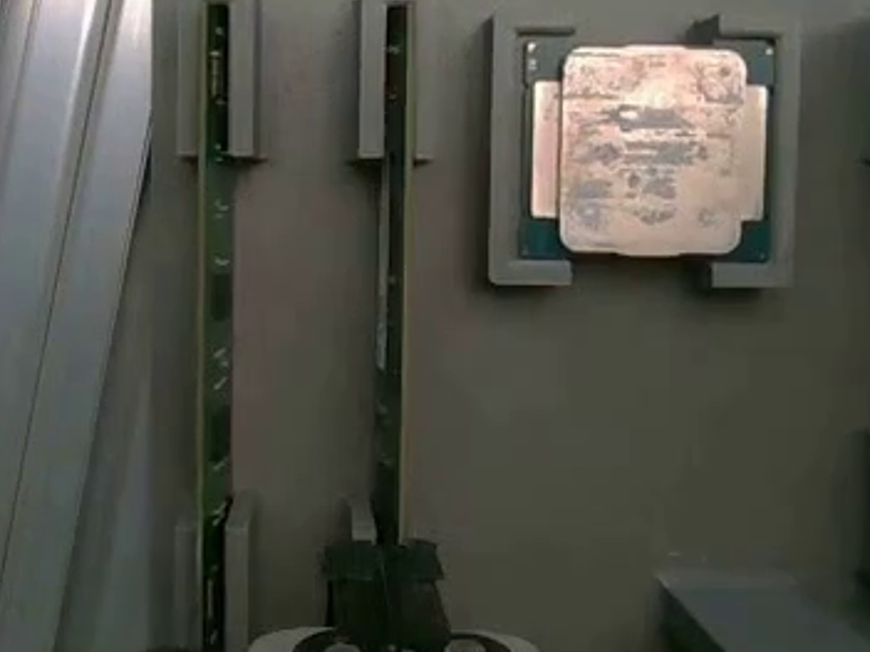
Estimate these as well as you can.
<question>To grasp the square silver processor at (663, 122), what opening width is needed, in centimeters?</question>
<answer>4.3</answer>
